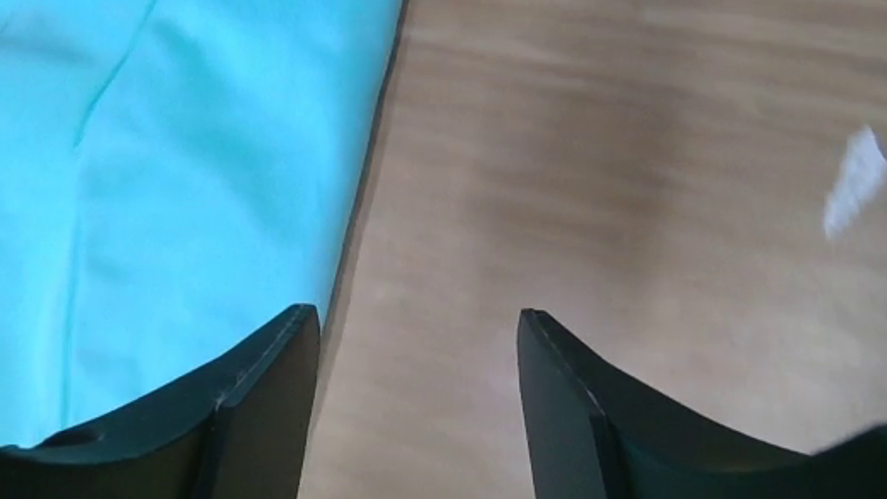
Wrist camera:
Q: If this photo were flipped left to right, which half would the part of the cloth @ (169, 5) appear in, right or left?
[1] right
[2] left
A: 1
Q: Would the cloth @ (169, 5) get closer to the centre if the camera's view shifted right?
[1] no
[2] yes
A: 1
